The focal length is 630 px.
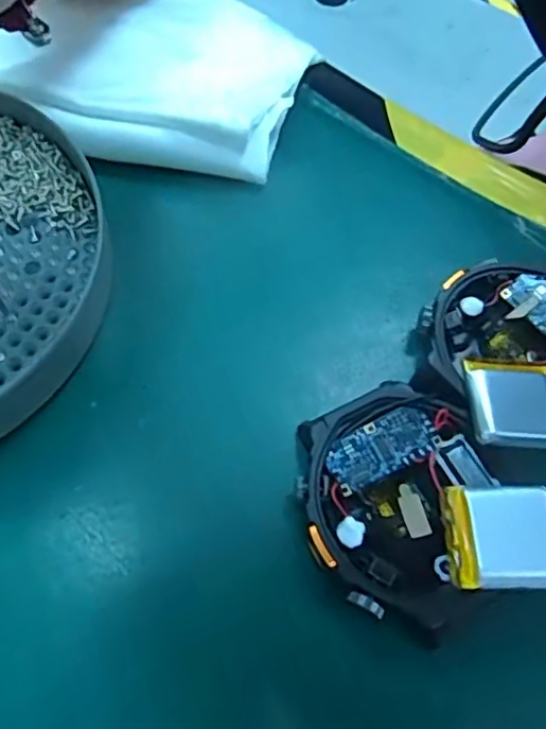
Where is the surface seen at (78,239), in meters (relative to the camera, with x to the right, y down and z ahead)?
(-0.053, -0.034, 0.169)

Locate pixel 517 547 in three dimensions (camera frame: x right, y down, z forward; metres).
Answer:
(0.051, 0.038, 0.136)

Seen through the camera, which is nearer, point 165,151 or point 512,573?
point 512,573

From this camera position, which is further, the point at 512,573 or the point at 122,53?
the point at 122,53

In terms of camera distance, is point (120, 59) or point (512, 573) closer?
point (512, 573)

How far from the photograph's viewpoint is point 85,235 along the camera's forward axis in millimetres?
170

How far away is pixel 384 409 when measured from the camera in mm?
153

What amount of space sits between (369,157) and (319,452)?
0.359ft

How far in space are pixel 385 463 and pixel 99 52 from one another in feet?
0.514

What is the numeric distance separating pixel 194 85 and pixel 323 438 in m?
0.121

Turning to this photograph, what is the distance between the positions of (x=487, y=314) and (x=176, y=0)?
0.521ft

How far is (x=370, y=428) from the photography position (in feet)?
0.498

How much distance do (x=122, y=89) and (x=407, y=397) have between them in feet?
0.413

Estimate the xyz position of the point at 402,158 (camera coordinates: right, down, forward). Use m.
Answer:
(0.043, -0.068, 0.206)

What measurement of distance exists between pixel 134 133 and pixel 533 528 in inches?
5.89

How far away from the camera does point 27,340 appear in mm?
156

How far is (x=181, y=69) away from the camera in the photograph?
20.1 centimetres

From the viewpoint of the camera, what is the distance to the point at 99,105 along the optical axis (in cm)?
18.4

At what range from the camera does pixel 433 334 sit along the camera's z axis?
0.165m

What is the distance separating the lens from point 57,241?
16.9 cm

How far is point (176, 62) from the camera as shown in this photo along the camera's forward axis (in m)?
0.202
